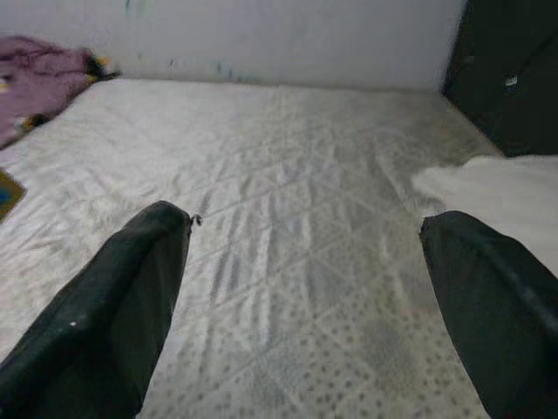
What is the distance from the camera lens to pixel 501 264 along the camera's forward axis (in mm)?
71

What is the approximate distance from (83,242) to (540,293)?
66.9cm

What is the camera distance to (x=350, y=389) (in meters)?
0.416

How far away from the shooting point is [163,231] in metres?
0.081

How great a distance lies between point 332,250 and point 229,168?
34.2 centimetres

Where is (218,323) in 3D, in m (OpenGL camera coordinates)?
(-0.083, -0.158, -0.482)

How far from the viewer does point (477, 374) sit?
78mm

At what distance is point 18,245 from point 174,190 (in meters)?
0.284

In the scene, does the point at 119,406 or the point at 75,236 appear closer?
the point at 119,406

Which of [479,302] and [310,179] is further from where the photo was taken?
[310,179]

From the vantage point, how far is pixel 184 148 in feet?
2.971

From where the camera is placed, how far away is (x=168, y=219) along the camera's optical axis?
0.087 metres

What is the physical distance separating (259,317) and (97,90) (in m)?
1.158

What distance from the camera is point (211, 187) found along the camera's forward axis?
0.759 meters

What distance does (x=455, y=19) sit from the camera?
119.1 centimetres

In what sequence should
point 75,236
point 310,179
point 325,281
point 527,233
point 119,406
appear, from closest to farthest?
point 119,406, point 527,233, point 325,281, point 75,236, point 310,179

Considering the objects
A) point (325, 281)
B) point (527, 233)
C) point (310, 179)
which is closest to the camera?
point (527, 233)

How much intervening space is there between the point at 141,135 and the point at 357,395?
2.739ft

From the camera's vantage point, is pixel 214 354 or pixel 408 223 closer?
pixel 214 354

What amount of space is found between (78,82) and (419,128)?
1.156m

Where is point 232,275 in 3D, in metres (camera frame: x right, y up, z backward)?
(-0.073, -0.107, -0.554)

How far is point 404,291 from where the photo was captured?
21.44 inches

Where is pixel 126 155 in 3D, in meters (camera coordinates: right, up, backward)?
(-0.376, 0.126, -0.869)
